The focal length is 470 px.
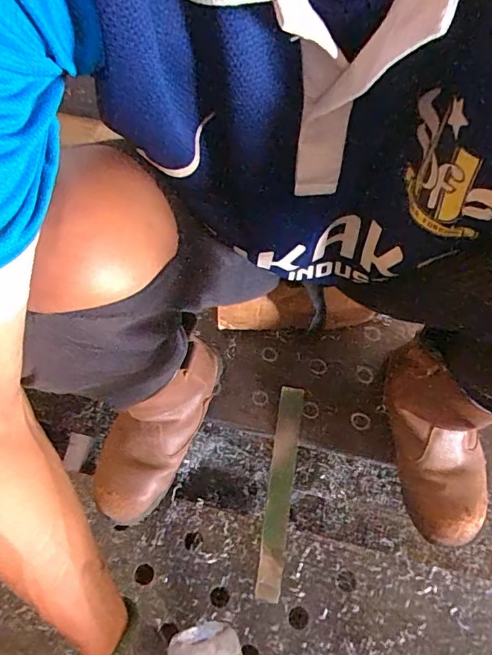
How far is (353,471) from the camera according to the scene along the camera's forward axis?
3.165 feet

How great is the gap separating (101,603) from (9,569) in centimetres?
8.6

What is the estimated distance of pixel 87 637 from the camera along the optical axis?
12.91 inches

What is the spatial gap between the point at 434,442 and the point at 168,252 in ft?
1.415

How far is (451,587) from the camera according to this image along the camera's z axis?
575 millimetres

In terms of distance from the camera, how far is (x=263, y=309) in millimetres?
642

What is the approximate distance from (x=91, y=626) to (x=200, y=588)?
0.279m

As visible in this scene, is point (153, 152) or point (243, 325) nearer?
point (153, 152)

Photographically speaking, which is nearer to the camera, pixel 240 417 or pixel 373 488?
pixel 240 417

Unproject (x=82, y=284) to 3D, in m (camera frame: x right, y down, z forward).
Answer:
(-0.081, -0.021, 0.237)

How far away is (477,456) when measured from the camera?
58.7cm

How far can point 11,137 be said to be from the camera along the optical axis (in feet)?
0.634

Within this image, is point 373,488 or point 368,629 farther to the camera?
point 373,488

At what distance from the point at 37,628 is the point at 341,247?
0.577 metres

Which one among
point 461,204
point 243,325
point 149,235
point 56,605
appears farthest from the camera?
point 243,325

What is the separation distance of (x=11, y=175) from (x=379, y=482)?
0.931m

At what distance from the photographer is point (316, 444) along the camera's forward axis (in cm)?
65.6

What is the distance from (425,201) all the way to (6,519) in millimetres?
293

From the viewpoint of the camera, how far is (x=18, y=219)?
8.07 inches

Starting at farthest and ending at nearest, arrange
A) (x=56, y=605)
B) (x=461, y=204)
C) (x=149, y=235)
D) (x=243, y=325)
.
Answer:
(x=243, y=325), (x=56, y=605), (x=149, y=235), (x=461, y=204)

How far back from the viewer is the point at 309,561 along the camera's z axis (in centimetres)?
59.0

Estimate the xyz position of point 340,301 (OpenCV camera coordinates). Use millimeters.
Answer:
(134, -34, 677)

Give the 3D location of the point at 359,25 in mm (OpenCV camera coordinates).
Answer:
(45, -120, 199)
